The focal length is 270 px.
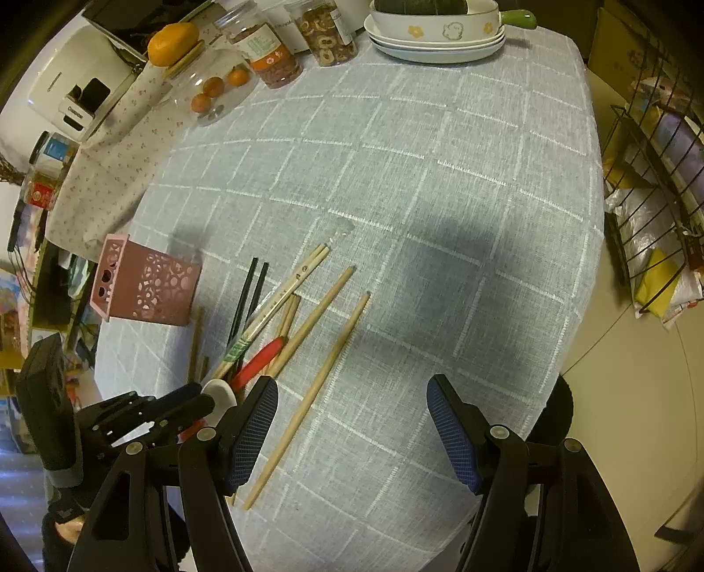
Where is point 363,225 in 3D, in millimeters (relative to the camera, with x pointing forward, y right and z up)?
(203, 7, 65)

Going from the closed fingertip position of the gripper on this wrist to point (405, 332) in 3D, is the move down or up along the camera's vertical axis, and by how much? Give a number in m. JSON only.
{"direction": "up", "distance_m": 0.021}

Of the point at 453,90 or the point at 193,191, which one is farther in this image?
the point at 193,191

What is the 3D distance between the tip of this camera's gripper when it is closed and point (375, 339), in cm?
6.3

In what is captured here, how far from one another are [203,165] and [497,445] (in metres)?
0.409

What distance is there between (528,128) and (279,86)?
313mm

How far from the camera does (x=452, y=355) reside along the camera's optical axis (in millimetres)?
170

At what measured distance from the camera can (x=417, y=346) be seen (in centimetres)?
17.8

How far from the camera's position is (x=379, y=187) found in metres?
0.203

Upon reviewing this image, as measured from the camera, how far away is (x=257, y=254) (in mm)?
232

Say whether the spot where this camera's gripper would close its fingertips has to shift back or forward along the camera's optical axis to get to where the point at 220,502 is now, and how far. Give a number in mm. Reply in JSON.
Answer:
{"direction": "back", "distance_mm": 81}

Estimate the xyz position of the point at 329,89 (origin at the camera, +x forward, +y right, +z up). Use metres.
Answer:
(0.238, -0.028, 0.256)

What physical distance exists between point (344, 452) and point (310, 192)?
0.217 m

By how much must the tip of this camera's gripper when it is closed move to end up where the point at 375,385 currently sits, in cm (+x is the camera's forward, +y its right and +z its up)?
(5.4, 1.4, -1.7)

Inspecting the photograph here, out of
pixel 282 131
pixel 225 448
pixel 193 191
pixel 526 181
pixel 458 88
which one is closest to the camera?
pixel 225 448

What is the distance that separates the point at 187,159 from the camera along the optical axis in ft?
1.014

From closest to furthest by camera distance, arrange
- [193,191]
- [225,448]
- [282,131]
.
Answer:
[225,448] → [282,131] → [193,191]

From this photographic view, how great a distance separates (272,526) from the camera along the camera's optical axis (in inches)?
7.57

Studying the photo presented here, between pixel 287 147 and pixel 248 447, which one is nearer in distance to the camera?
pixel 248 447

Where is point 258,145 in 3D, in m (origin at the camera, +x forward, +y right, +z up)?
(0.257, -0.110, 0.189)

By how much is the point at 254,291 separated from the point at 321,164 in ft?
0.429

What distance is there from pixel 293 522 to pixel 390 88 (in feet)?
1.435

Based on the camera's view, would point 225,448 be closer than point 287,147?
Yes

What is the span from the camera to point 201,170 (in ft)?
0.947

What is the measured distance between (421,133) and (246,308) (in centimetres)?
22.1

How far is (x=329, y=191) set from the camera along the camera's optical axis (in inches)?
8.54

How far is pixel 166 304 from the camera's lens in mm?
224
